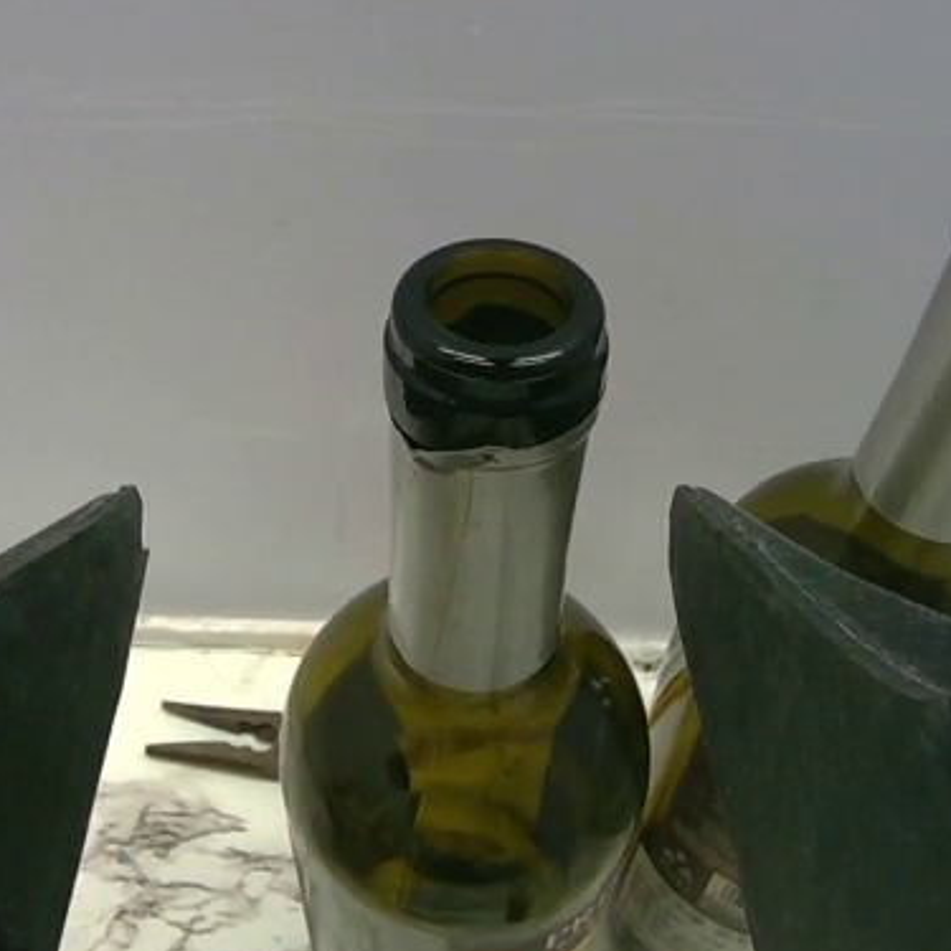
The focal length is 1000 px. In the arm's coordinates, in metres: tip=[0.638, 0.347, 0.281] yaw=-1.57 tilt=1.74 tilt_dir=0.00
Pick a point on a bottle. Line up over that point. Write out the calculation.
Bottle: at (465, 729)
Going straight down, the gripper lands at: (402, 517)
Error right in the picture ≈ 0.010 m
Error up in the picture ≈ -0.011 m
Picture right, in the arm's axes = (cos(yaw), sin(yaw)) = (cos(-1.57), sin(-1.57)) = (0.001, -1.000)
Picture up, in the arm's axes = (-sin(yaw), cos(yaw)) = (1.000, 0.001)
Move = error right × picture right + error up × picture up = 0.010 × (0.001, -1.000) + (-0.011) × (1.000, 0.001) = (-0.011, -0.010) m
Goal = tip + move = (0.638, 0.347) + (-0.011, -0.010) = (0.627, 0.337) m
Distance to move = √((-0.011)² + (-0.010)²) = 0.015 m
Lined up before moving (within 0.02 m)? 0.015 < 0.02, so yes
